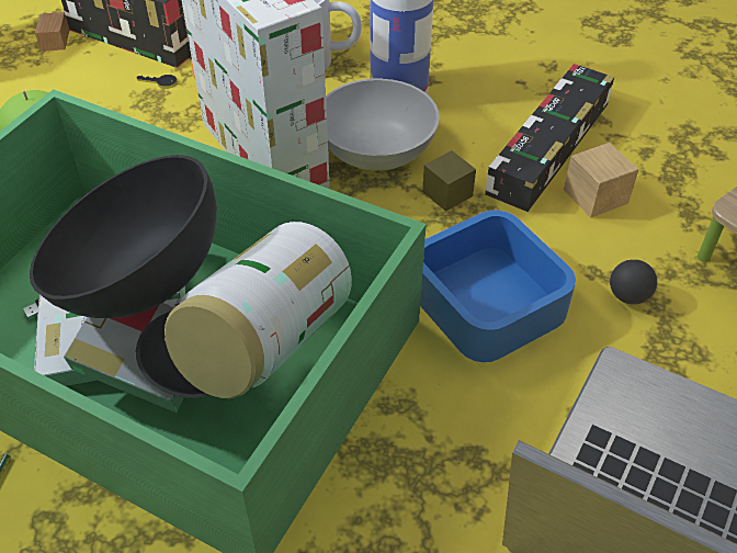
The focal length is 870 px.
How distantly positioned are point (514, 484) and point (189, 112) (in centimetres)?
62.2

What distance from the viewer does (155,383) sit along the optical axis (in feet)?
2.045

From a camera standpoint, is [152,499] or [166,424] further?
[166,424]

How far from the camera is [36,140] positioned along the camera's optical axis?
79.1 centimetres

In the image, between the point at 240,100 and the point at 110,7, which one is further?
the point at 110,7

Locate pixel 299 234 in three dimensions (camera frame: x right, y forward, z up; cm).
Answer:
(-5.1, 65.3, 3.2)

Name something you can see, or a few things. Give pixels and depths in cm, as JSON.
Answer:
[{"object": "ball", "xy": [633, 281], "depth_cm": 75.6}, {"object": "tray", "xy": [494, 285], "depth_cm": 79.4}, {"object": "bowl", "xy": [128, 239], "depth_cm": 71.0}, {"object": "block", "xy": [52, 31], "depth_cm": 103.3}]

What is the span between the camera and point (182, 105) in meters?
0.977

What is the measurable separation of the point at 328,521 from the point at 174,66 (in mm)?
606

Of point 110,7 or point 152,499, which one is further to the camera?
point 110,7

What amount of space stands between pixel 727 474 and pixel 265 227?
1.381ft

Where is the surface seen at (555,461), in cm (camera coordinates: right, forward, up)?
(9.8, 46.1, -9.7)

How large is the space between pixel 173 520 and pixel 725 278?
1.732 feet

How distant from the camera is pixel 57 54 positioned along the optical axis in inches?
41.14

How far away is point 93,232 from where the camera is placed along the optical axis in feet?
2.308

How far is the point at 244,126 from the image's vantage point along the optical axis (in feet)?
2.754

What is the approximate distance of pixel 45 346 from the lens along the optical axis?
715 mm

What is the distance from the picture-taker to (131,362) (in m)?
0.663
